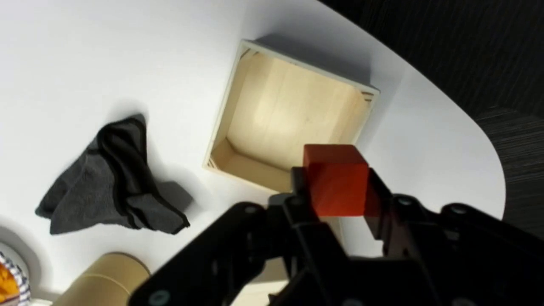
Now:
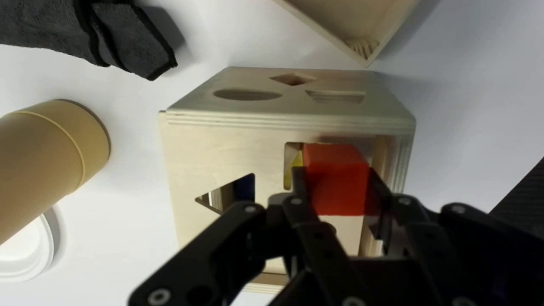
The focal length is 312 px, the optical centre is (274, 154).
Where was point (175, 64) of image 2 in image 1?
[188, 225]
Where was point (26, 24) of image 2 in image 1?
[85, 221]
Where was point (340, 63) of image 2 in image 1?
hidden
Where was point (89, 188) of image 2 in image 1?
out of view
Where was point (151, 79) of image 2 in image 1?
[174, 234]
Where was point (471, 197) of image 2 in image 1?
hidden
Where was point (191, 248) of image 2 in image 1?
on the gripper
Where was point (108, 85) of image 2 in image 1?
[143, 237]
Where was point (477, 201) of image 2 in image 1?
hidden
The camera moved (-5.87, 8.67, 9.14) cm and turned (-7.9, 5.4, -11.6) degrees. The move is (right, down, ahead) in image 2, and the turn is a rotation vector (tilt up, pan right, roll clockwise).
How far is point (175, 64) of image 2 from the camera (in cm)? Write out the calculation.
In image 1: (188, 225)
Lens distortion: small
Corrected for the turn = (188, 225) rotated by (7.9, -5.4, 11.6) degrees = (149, 161)
Shift in y = 161 - 64 = 97 px
Pixels from centre = 161 - 154 = 7 px
Depth = (focal length * move down - pixels from centre * move ahead) / shift = (312 * 8.67 - 7 * 9.14) / 97 = (2705.04 - 63.98) / 97 = 2641.06 / 97 = 27.2 cm
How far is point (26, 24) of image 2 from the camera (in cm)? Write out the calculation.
In image 1: (85, 221)
Lens distortion: small
Corrected for the turn = (85, 221) rotated by (7.9, -5.4, 11.6) degrees = (39, 136)
Shift in y = 136 - 24 = 112 px
Pixels from centre = 136 - 154 = -18 px
Depth = (focal length * move down - pixels from centre * move ahead) / shift = (312 * 8.67 - (-18) * 9.14) / 112 = (2705.04 - (-164.52)) / 112 = 2869.56 / 112 = 25.6 cm
